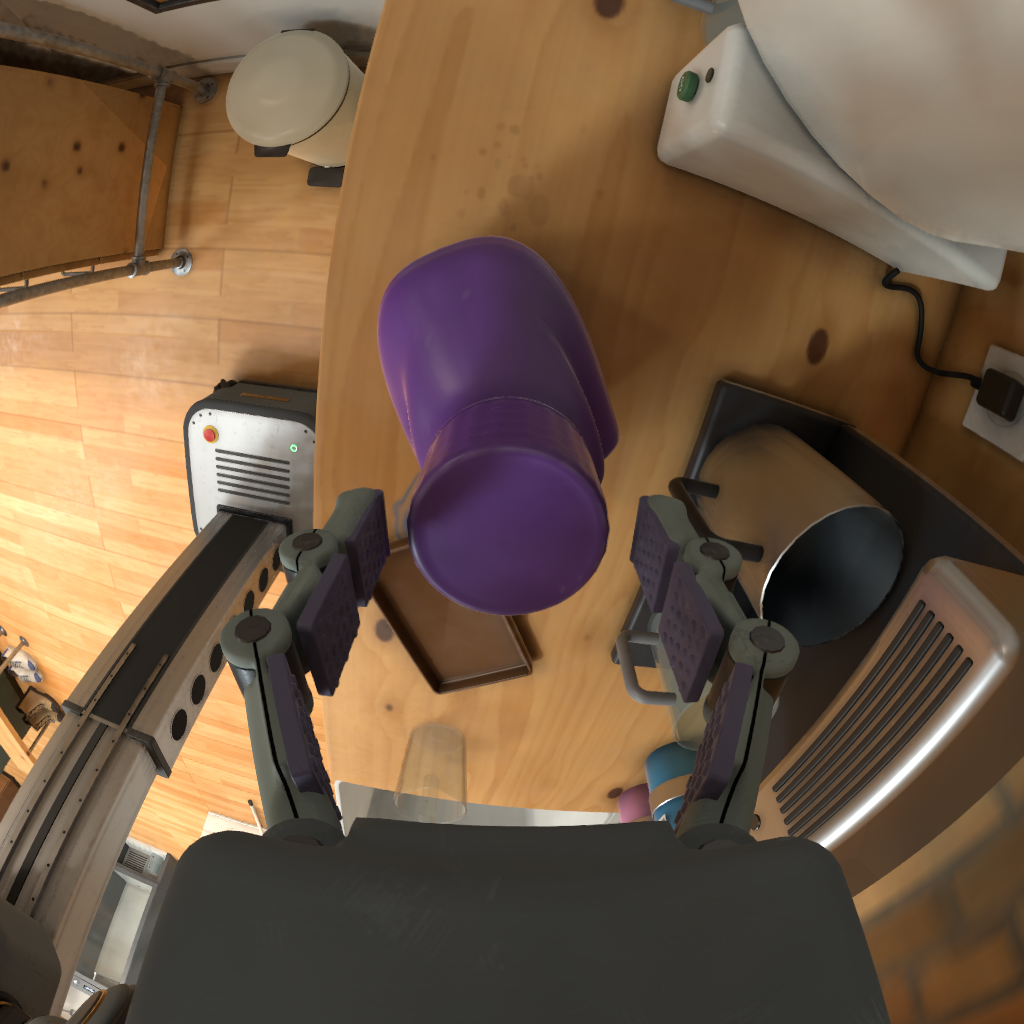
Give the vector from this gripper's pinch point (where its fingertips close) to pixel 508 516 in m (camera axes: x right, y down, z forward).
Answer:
(-0.001, -0.009, -0.004)

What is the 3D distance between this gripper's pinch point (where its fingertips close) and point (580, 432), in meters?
0.058

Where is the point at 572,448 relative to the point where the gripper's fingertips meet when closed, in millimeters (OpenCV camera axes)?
(17, -27, -1)

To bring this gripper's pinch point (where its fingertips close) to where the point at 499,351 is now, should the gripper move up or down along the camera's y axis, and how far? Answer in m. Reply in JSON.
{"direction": "up", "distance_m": 0.066}

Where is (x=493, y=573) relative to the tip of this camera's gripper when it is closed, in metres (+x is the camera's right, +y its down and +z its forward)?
(-0.005, 0.008, 0.006)

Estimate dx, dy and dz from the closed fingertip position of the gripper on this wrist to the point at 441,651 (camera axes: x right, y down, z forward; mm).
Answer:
(-77, 144, 405)

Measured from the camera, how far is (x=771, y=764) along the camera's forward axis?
394 mm

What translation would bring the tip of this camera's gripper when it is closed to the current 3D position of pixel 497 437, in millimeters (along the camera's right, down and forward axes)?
(-3, -29, -11)

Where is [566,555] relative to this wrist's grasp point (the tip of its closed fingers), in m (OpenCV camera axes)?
(0.016, 0.002, 0.003)

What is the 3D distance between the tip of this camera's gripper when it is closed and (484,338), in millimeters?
79

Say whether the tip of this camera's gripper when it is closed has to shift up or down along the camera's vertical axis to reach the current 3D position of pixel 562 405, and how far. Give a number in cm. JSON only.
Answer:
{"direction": "up", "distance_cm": 4.7}

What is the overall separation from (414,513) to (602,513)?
5.1 centimetres

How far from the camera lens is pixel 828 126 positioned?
173mm

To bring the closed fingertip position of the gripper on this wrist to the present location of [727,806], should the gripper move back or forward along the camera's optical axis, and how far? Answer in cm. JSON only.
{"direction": "back", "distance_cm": 7.4}

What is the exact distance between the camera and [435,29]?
26.0 centimetres

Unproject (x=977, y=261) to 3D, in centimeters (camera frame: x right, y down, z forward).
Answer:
(32.3, -17.4, 21.7)

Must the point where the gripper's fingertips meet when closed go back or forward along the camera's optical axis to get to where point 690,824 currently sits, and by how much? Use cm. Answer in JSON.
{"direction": "back", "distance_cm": 7.5}

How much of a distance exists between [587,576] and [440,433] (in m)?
0.064

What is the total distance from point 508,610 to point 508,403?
0.063 meters

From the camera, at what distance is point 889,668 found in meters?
0.177
